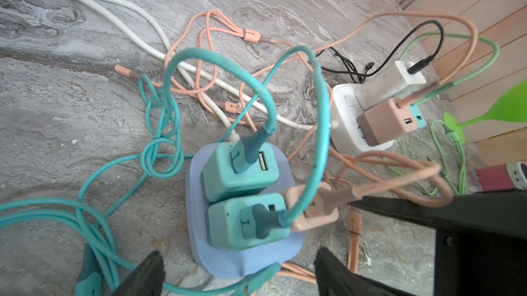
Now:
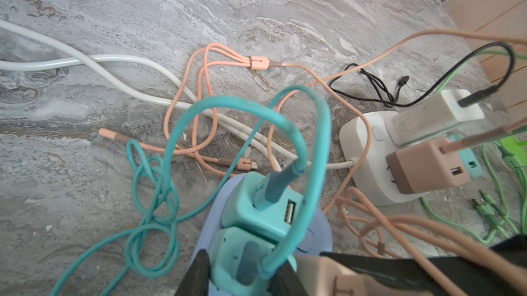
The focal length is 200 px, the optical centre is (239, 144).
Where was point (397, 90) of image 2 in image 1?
[365, 72]
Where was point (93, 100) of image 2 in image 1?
[108, 45]
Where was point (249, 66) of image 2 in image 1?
[243, 37]
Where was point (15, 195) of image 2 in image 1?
[44, 112]
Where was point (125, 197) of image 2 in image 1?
[140, 125]
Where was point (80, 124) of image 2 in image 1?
[98, 63]
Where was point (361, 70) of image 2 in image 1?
[336, 53]
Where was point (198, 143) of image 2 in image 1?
[199, 87]
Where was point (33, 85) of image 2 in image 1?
[54, 25]
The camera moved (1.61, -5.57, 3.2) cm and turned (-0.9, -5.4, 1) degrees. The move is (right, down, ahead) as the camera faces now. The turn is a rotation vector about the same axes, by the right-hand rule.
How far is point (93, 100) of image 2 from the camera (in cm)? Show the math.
In image 1: (108, 45)
Lens distortion: small, but non-square pixels can throw off triangulation
Depth ~ 17.1 cm
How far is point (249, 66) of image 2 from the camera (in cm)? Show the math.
In image 1: (243, 37)
Lens distortion: small, but non-square pixels can throw off triangulation
Depth ~ 23.7 cm
